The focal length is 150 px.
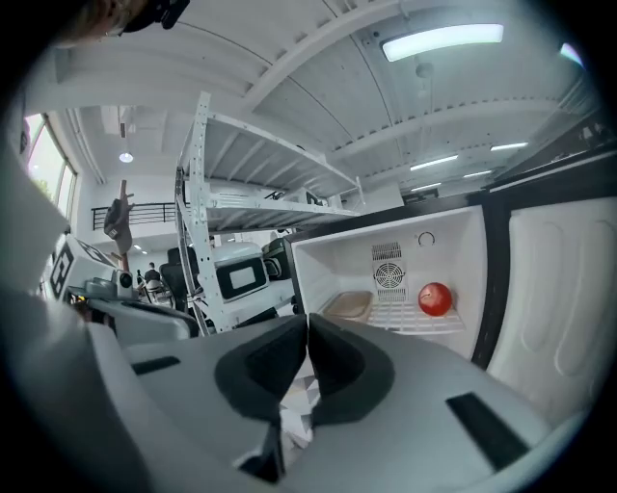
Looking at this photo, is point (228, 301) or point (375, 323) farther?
point (228, 301)

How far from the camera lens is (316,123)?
180.2cm

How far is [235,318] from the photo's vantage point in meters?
0.46

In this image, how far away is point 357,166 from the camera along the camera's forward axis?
333.3 cm

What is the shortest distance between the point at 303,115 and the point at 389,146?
206.7 centimetres

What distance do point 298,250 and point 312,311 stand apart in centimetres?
16.8

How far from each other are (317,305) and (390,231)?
307 millimetres

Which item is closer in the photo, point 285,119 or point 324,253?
point 324,253

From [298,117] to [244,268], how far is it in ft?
6.90

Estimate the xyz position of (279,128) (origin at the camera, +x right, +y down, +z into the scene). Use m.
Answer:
(-0.381, -1.506, 1.589)

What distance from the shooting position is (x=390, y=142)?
92.65 inches

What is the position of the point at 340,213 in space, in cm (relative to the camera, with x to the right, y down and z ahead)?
(28.4, -26.7, 124.0)

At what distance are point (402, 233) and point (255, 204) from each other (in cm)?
56.3

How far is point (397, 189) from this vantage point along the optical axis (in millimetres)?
4310

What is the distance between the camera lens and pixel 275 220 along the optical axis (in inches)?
46.24

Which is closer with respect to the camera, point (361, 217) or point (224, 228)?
point (361, 217)

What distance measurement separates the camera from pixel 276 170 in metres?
1.14

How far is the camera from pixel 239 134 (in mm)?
618

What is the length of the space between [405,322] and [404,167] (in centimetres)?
466.3

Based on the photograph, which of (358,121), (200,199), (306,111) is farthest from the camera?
(358,121)

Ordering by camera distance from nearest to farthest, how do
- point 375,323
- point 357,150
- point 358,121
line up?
1. point 375,323
2. point 358,121
3. point 357,150

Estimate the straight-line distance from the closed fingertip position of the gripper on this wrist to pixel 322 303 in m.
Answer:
0.33

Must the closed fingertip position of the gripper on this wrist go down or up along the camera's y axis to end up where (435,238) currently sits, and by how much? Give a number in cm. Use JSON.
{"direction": "up", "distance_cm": 6.8}

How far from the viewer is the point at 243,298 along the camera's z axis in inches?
23.49

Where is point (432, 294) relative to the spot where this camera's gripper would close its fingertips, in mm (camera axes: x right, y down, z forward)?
(289, 62, 156)

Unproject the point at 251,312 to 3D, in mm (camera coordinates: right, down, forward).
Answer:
(-218, 263, 505)

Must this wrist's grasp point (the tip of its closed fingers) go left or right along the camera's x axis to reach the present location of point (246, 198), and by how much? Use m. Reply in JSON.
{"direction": "left", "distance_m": 0.250}
